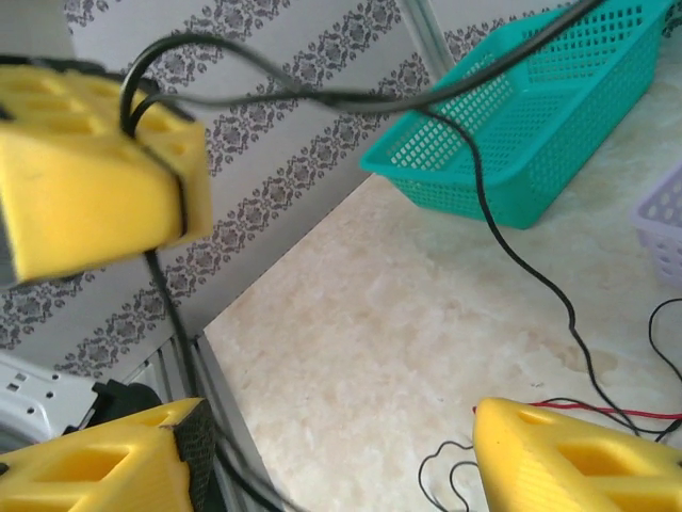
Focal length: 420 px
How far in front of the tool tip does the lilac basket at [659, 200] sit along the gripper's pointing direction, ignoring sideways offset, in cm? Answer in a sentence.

Ignoring sideways offset, the lilac basket at [659, 200] is ahead of the fingertips along the tool axis by 23.7cm.

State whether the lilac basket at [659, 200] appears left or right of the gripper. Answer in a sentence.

In this image, the lilac basket at [659, 200] sits on the gripper's right.

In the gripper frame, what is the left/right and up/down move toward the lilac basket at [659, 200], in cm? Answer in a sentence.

Aligning the claw with the lilac basket at [659, 200] in the tool frame takes 24.5cm right and 2.4cm down.

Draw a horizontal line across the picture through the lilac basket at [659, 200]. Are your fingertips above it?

No.

